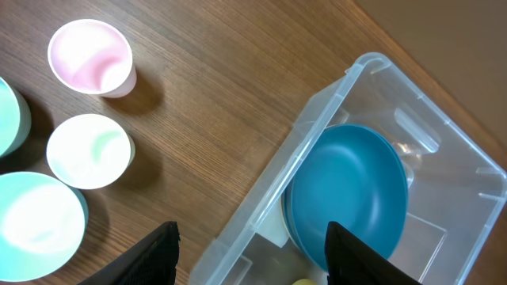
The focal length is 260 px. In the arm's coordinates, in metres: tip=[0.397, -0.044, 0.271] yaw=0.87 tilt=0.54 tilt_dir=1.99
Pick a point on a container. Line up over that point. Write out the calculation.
Container: pixel (374, 99)
Going straight down, the gripper lands at: (203, 171)
Offset right in the picture ≈ 0.217 m
Offset up in the picture ≈ 0.101 m
Picture right, in the arm's axes = (cos(yaw), sin(yaw)) = (cos(0.87), sin(0.87)) = (0.645, 0.764)
Picture up, in the arm's axes = (-sin(yaw), cos(yaw)) = (-0.764, 0.645)
Move = offset right · picture right + offset up · picture up = 0.217 · (0.645, 0.764) + 0.101 · (-0.764, 0.645) = (0.063, 0.231) m
Goal = tip + move = (0.397, -0.044) + (0.063, 0.231) = (0.460, 0.187) m
Distance to move = √(0.063² + 0.231²) = 0.239 m
Lined up to begin with (within 0.02 m)? 0.239 ≥ 0.02, so no
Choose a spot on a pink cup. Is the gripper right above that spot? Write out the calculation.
Pink cup: pixel (89, 51)
Going straight down, the gripper lands at: (203, 171)
Offset right in the picture ≈ -0.139 m
Offset up in the picture ≈ 0.149 m
Picture right, in the arm's axes = (cos(yaw), sin(yaw)) = (cos(0.87), sin(0.87)) = (0.645, 0.764)
Picture up, in the arm's axes = (-sin(yaw), cos(yaw)) = (-0.764, 0.645)
Move = offset right · picture right + offset up · picture up = -0.139 · (0.645, 0.764) + 0.149 · (-0.764, 0.645) = (-0.203, -0.010) m
Goal = tip + move = (0.397, -0.044) + (-0.203, -0.010) = (0.194, -0.054) m
Distance to move = √((-0.203)² + (-0.010)²) = 0.203 m
Lined up (within 0.02 m)? 0.203 ≥ 0.02, so no
